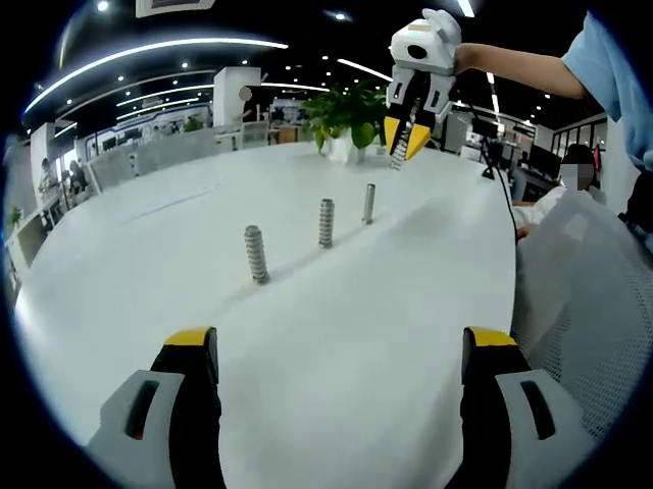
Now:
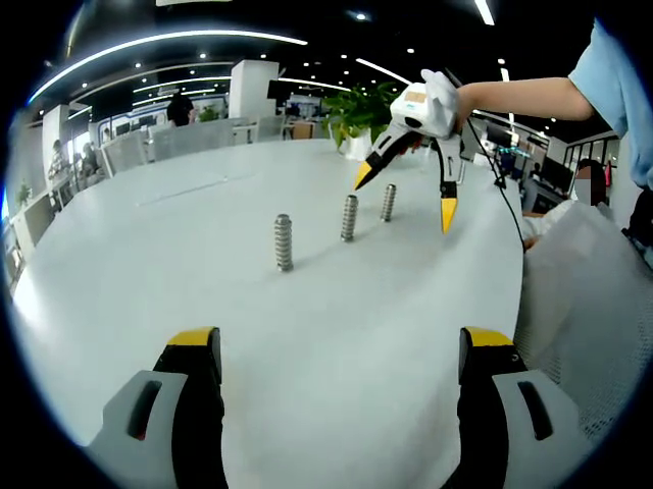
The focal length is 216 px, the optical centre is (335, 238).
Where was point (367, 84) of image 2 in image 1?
[349, 83]
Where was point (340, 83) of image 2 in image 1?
[323, 84]
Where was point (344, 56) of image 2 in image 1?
[325, 57]
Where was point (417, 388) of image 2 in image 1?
[404, 402]
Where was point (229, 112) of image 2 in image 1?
[213, 120]
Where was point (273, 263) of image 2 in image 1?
[248, 276]
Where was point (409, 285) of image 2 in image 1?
[393, 290]
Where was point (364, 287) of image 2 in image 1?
[345, 295]
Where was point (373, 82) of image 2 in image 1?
[356, 81]
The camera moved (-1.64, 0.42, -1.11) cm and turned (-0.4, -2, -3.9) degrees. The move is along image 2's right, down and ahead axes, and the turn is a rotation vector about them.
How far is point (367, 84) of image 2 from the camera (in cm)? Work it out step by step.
Same point in image 1: (349, 83)
Lens distortion: too large to triangulate
Depth by eye ≈ 482.9 cm
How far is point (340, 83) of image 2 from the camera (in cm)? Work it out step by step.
Same point in image 1: (323, 84)
Lens distortion: too large to triangulate
Depth by eye ≈ 506.4 cm
